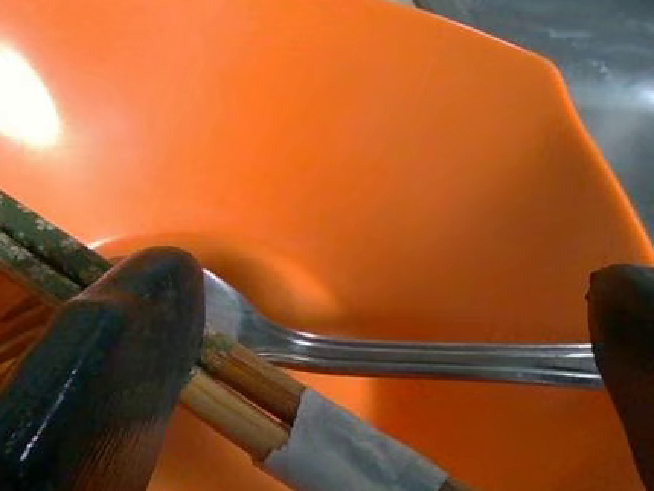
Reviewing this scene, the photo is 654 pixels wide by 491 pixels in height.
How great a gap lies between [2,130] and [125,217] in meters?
0.04

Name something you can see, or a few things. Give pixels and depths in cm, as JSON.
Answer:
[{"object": "metal fork", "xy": [458, 357], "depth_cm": 14.3}]

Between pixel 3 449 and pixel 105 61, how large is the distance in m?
0.12

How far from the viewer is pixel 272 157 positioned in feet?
0.58

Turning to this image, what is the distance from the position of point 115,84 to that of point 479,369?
115mm

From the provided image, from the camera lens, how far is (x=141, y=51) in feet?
0.53

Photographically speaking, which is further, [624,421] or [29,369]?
[624,421]

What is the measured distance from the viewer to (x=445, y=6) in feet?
0.98

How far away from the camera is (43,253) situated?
0.13 meters

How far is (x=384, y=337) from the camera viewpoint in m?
0.17

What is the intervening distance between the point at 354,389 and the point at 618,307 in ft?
0.30

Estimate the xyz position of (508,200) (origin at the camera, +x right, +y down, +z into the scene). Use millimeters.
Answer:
(48, -12, 161)

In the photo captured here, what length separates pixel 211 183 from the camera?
0.17 metres

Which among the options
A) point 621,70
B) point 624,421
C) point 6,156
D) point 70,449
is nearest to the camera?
point 70,449

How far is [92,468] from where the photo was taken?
0.220 feet

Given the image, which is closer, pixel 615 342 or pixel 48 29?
pixel 615 342

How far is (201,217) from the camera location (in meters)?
0.18

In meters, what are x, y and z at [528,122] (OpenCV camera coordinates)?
(0.053, -0.032, 0.160)
